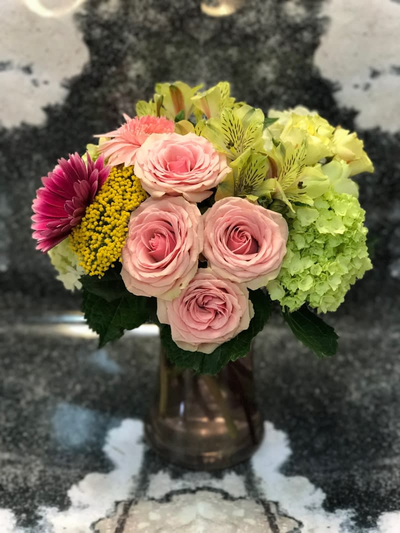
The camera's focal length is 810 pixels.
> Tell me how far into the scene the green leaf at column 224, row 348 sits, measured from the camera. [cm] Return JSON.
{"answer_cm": 63}
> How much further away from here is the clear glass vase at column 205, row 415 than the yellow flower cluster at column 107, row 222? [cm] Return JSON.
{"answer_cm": 14}
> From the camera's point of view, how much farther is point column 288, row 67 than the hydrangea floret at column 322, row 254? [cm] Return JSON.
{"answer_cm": 30}
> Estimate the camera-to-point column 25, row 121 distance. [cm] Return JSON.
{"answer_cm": 91}
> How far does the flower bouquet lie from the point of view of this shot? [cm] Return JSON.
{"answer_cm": 59}
